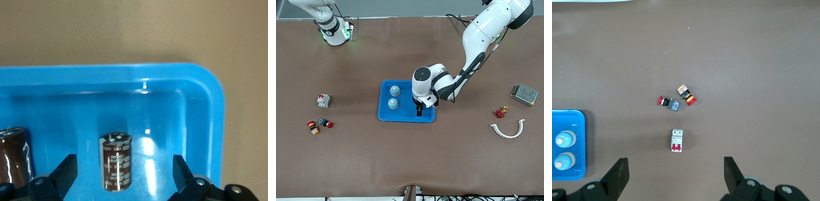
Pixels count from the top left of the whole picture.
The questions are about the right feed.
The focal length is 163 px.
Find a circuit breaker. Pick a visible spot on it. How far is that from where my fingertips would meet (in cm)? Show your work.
Where the fingertips would meet: pixel (676, 160), depth: about 16.4 cm
Circuit breaker: pixel (676, 140), depth: about 55.5 cm
Forward = object depth - fingertip depth = 55.5 - 16.4 = 39.1 cm
Right of the fingertips: about -2.3 cm
Down from the fingertips: about 7.5 cm
Distance = sqrt(forward^2 + right^2 + down^2) = sqrt(39.1^2 + (-2.3)^2 + 7.5^2) = 39.9 cm
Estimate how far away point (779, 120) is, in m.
0.614
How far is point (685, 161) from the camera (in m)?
0.622
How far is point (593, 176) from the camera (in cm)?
62.6
